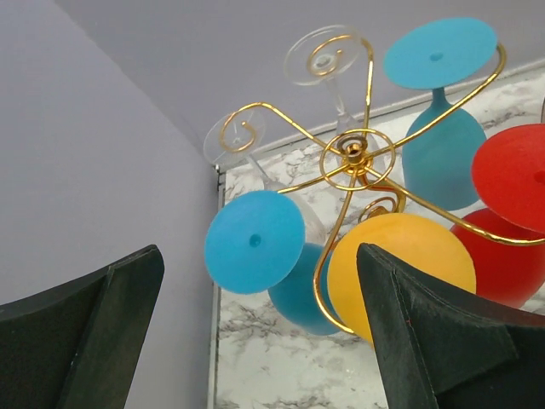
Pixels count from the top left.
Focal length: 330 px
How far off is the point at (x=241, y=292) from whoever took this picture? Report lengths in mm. Looks like 211 millimetres.
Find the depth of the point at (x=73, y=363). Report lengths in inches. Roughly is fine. It's about 3 inches away.
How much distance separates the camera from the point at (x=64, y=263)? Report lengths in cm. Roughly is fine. Looks like 39 centimetres.
